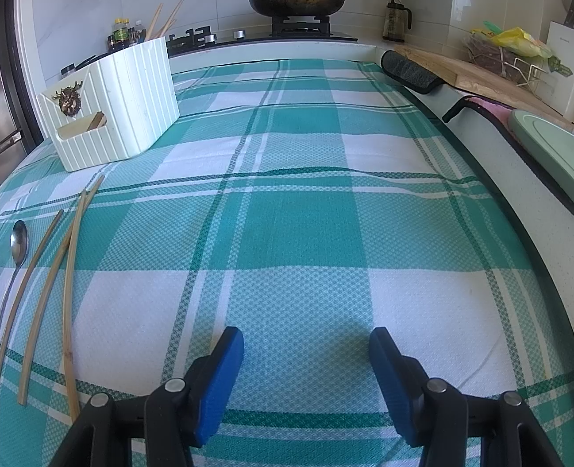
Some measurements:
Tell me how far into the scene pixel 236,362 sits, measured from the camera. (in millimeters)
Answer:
101 mm.
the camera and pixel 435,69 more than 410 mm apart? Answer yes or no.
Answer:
No.
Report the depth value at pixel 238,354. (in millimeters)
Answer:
104 mm.
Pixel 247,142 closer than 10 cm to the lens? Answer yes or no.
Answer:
No.
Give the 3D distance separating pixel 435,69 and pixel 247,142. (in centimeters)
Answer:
25.7 cm.
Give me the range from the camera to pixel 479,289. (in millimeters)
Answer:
126 mm.
